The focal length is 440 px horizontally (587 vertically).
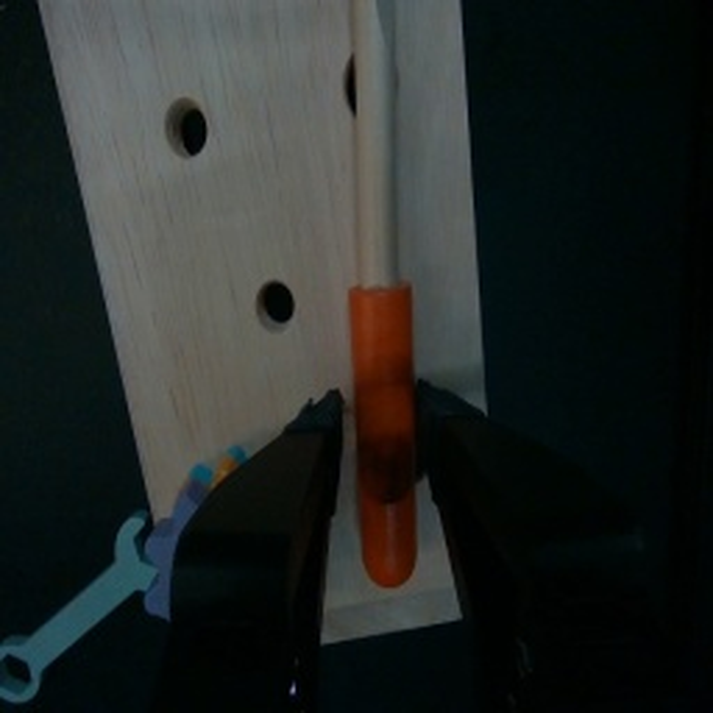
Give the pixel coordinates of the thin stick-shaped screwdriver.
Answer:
(380, 419)

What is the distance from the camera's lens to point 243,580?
0.232 feet

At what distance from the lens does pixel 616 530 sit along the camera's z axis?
7.3 cm

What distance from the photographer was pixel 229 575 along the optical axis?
71 millimetres

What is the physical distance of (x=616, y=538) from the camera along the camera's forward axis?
72mm

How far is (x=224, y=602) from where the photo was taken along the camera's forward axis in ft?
0.231
